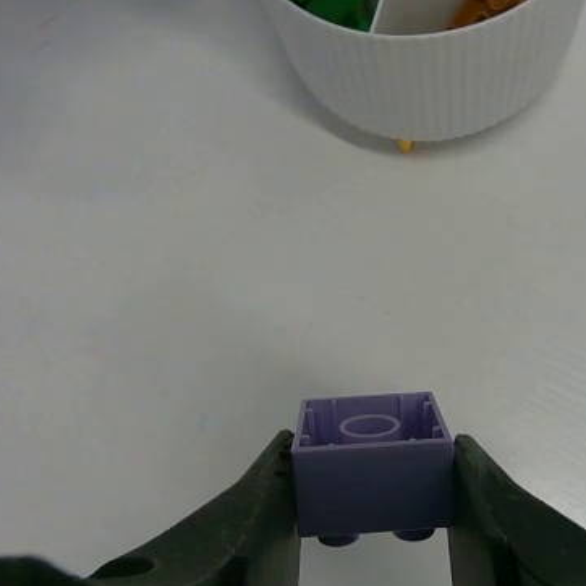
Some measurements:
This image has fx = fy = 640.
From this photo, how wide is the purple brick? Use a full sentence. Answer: Width-wise, the purple brick comes in at 3.2 centimeters.
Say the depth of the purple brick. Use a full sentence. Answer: Relative to the camera, the purple brick sits at a depth of 12.4 centimeters.
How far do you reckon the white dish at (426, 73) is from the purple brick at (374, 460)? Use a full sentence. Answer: A string stretched from the white dish to the purple brick would measure 18.4 centimeters.
